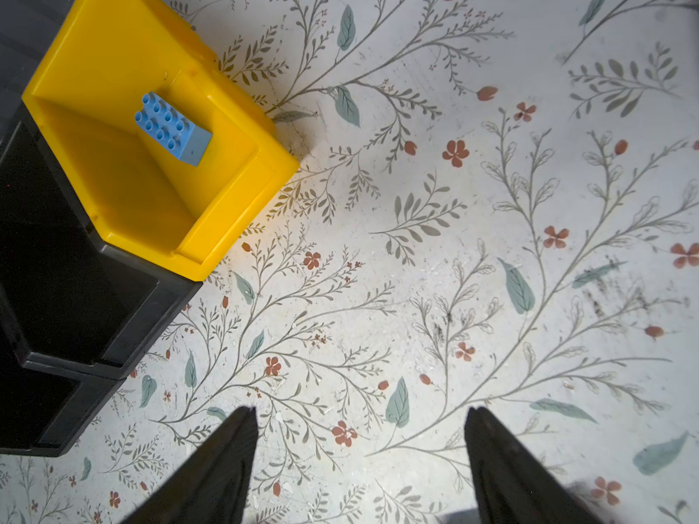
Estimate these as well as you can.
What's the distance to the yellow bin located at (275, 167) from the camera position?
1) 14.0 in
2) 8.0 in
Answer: 2) 8.0 in
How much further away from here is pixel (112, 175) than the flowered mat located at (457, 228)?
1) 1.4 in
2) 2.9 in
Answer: 1) 1.4 in
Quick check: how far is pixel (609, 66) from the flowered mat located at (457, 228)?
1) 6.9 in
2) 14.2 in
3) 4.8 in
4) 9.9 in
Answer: 3) 4.8 in
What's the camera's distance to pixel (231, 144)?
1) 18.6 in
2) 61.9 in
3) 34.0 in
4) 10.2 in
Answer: 4) 10.2 in
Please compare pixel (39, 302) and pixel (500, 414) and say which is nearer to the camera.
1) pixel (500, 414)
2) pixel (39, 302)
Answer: 1) pixel (500, 414)
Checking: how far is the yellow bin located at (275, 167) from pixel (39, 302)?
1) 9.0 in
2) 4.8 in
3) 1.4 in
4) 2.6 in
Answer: 1) 9.0 in
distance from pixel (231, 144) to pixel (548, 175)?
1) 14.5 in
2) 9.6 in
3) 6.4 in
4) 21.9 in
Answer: 2) 9.6 in
